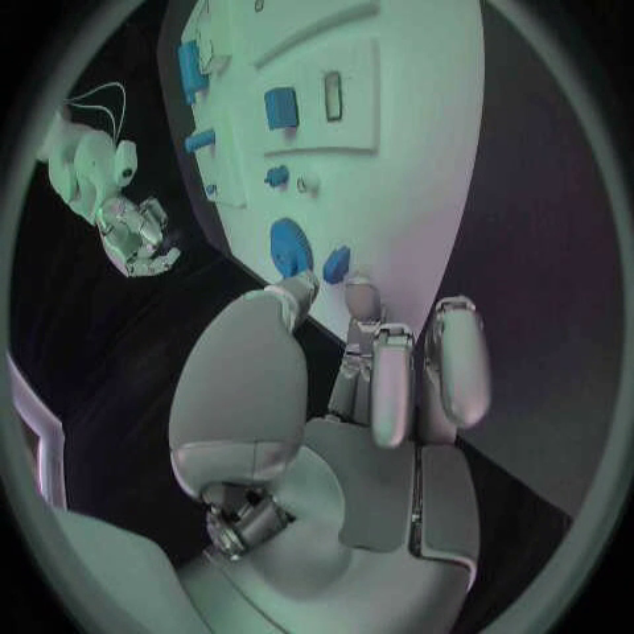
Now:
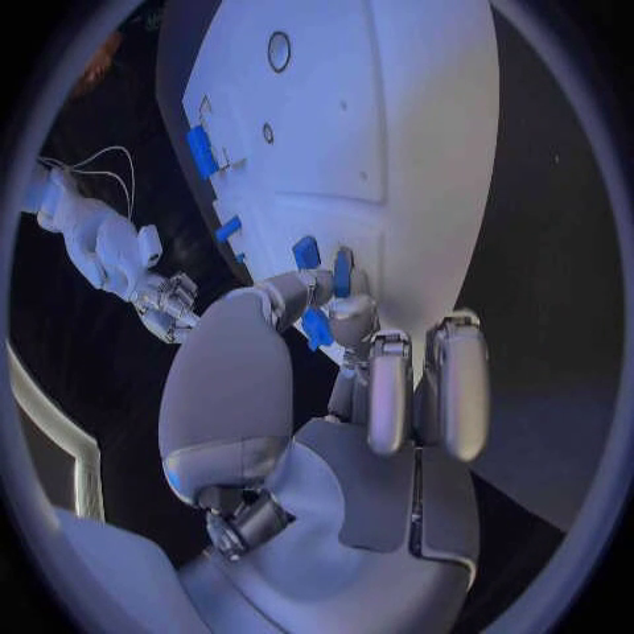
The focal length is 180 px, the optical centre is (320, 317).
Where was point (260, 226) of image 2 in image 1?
[239, 129]
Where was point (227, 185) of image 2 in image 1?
[213, 102]
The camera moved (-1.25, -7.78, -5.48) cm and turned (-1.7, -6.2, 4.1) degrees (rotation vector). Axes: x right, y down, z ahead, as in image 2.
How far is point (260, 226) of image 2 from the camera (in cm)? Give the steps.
Same point in image 1: (239, 129)
Lens distortion: too large to triangulate
Depth ≈ 20.8 cm
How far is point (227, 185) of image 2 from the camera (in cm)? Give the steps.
Same point in image 1: (213, 102)
Lens distortion: too large to triangulate
Depth ≈ 21.4 cm
